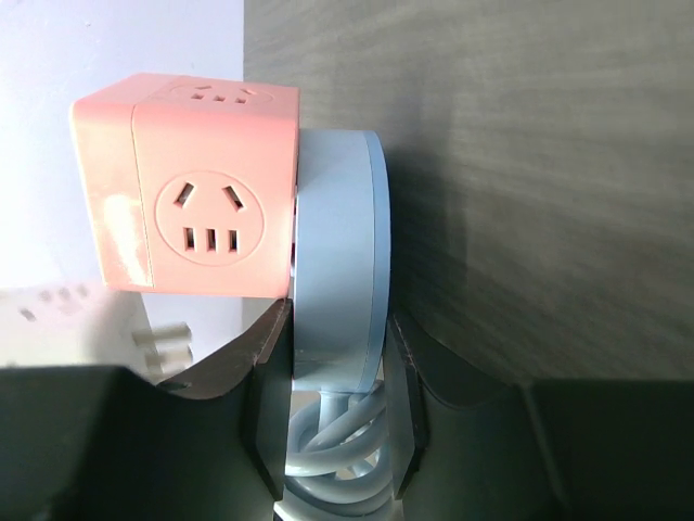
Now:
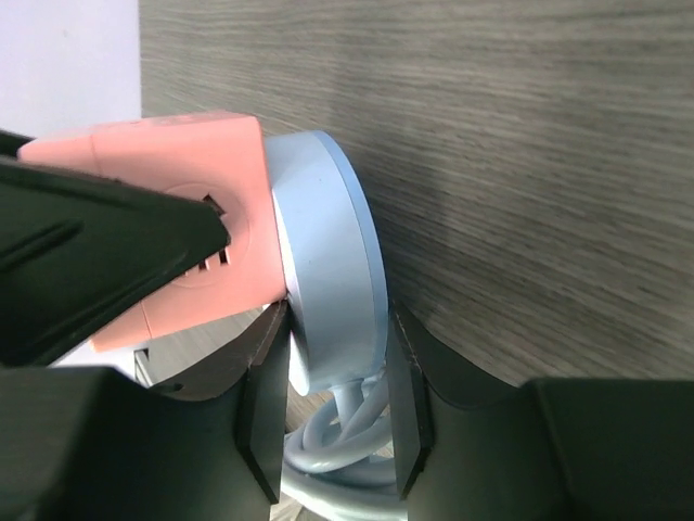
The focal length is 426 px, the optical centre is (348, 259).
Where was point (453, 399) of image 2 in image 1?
on the gripper
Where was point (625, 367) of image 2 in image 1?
[530, 248]
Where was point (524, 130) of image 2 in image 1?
[455, 42]
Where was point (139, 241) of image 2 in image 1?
moved
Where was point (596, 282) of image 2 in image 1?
[507, 167]
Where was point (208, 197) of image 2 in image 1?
moved
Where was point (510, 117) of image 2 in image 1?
[446, 34]
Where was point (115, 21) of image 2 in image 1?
[228, 54]
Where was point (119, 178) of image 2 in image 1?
moved
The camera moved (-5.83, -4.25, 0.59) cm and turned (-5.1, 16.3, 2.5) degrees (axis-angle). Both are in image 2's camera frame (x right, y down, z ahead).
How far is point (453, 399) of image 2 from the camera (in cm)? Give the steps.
Same point in image 1: it moves with the camera, so can't triangulate
Depth by eye ≈ 6.3 cm
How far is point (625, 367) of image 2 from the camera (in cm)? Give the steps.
Same point in image 1: (530, 248)
Lens distortion: small
Corrected for the turn = (530, 248) rotated by (5.1, -16.3, -2.5) degrees = (398, 207)
Parallax in x = 398 − 625 = -227 px
Pixels from centre = 398 − 348 = 50 px
Depth = (focal length × move right − pixels from centre × move ahead) ÷ parallax = (426 × (-5.83) − 50 × 0.59) ÷ (-227) = (-2483.58 − 29.5) ÷ (-227) = -2513.08 ÷ (-227) = 11.1 cm
